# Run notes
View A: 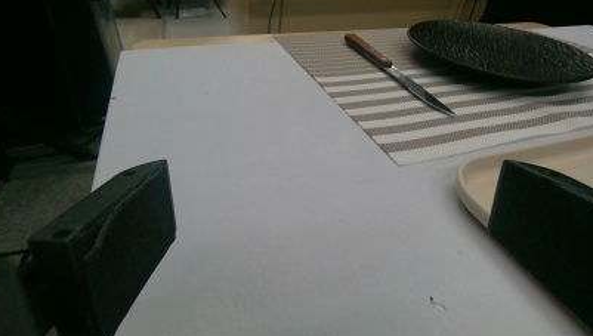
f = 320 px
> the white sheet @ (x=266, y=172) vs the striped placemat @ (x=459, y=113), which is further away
The striped placemat
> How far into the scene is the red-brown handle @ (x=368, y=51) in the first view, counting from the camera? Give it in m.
Approx. 0.379 meters
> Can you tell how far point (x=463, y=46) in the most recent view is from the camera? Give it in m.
Approx. 0.416 meters
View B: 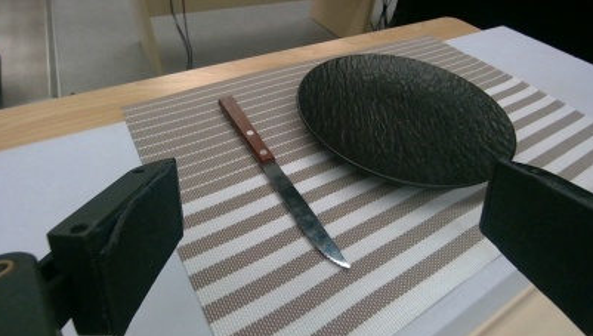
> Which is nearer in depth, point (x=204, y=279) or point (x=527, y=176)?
Point (x=527, y=176)
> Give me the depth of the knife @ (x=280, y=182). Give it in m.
Approx. 0.258 meters
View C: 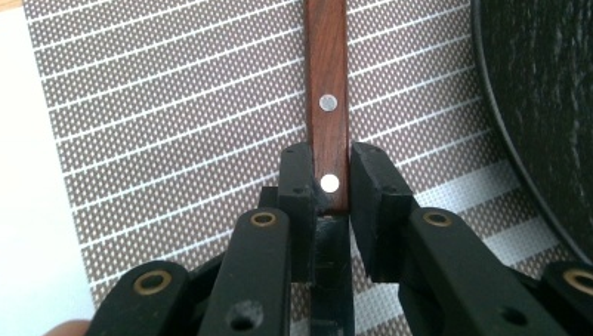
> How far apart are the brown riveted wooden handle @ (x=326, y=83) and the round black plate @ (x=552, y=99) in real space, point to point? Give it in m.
Approx. 0.078 meters
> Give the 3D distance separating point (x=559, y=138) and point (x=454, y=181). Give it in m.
Approx. 0.034 meters
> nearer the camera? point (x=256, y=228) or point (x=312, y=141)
Point (x=256, y=228)
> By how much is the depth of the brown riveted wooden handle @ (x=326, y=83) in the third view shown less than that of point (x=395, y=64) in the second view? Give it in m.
0.278 meters
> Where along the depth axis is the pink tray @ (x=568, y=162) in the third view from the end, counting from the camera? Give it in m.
Approx. 0.235 meters
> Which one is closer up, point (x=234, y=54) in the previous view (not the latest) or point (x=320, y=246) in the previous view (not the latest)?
Point (x=320, y=246) in the previous view (not the latest)
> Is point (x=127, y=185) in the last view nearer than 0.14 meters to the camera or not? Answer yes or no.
Yes
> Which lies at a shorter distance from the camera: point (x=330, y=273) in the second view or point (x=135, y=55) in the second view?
Point (x=330, y=273) in the second view
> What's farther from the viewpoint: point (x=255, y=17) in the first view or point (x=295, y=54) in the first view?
Point (x=255, y=17) in the first view
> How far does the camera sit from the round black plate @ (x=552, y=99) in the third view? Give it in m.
Approx. 0.106 meters
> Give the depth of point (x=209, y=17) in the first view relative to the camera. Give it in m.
Approx. 2.848 meters
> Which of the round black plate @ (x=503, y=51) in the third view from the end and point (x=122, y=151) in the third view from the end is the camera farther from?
The round black plate @ (x=503, y=51) in the third view from the end
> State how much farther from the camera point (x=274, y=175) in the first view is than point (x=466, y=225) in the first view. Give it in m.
Approx. 0.028 meters
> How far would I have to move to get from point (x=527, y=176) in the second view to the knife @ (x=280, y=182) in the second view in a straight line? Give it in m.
Approx. 0.191 meters
